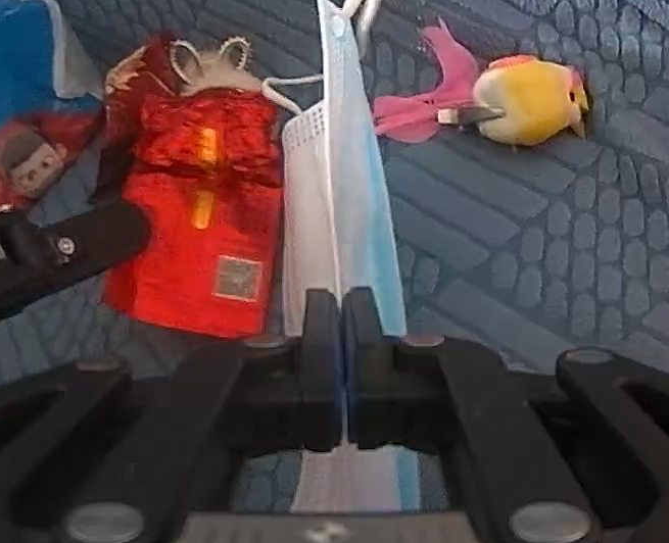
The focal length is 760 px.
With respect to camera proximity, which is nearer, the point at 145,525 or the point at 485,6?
the point at 145,525

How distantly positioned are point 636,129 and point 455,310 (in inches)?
3.25

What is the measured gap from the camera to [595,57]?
0.242m

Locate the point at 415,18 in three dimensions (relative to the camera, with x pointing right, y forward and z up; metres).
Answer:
(0.030, 0.268, 0.093)

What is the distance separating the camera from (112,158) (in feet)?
0.914

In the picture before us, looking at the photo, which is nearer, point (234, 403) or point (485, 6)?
point (234, 403)

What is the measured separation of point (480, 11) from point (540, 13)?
0.073 ft

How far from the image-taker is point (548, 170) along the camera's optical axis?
0.230 meters

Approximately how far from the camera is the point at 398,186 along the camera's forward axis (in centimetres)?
24.5

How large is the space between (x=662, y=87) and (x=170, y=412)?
0.208 metres

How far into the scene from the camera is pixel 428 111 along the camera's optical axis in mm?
253

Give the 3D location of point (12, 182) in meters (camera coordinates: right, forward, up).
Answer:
(-0.136, 0.298, 0.034)

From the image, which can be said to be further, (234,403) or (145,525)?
(234,403)

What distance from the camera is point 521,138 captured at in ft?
0.761

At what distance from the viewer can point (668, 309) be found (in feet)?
0.647

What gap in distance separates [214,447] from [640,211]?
17.3cm

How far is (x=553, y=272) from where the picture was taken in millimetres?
214
